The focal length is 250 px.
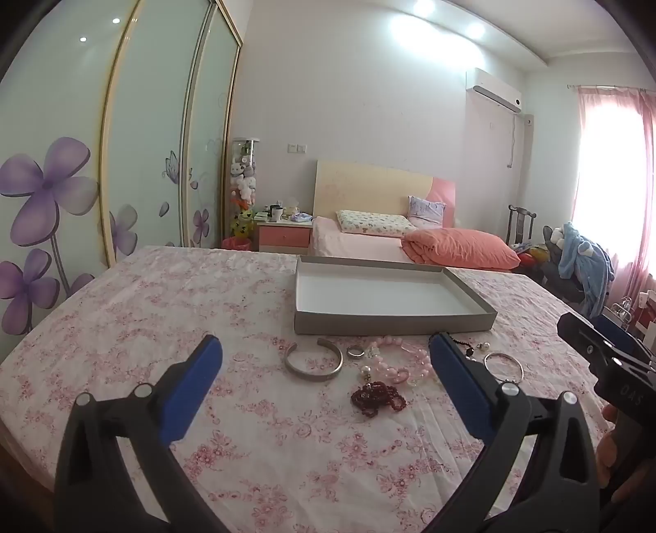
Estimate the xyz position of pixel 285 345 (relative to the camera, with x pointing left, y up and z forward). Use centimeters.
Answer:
(5.0, -9.5, 29.3)

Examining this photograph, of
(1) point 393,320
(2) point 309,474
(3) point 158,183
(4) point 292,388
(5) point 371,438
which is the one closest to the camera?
(2) point 309,474

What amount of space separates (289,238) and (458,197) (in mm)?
1917

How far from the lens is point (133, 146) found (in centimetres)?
78.3

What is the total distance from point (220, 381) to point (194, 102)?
167.5 centimetres

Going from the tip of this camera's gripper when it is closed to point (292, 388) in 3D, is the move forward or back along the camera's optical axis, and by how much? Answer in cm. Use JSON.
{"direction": "forward", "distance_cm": 10.2}

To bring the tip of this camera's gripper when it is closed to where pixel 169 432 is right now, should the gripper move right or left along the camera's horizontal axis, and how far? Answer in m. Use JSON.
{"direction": "left", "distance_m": 0.047}

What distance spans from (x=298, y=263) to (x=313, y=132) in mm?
2084

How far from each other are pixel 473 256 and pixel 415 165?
1417mm

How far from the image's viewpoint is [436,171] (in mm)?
2354

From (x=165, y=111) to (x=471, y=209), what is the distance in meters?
3.021

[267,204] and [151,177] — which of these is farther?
[267,204]

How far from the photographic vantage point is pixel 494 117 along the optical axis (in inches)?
83.46

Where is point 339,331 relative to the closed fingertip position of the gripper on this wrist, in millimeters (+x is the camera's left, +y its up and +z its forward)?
(-16, -48, 187)

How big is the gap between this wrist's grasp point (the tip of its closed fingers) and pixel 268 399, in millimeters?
136

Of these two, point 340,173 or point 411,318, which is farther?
point 340,173

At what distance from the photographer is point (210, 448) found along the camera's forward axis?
150 mm

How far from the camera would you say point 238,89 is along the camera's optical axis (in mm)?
1863

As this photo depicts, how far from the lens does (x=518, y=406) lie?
50 mm

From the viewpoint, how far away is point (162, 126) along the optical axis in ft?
3.254

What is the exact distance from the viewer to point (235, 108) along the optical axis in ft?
6.365

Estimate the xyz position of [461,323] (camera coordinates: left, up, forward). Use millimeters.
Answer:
(-201, -84, 333)

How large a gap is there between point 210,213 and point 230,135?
0.807m

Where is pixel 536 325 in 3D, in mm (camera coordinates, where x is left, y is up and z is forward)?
(-428, -118, 370)

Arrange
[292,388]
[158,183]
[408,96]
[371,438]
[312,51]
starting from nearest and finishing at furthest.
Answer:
[371,438] → [292,388] → [158,183] → [312,51] → [408,96]

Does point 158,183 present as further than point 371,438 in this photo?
Yes

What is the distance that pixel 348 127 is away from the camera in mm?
2125
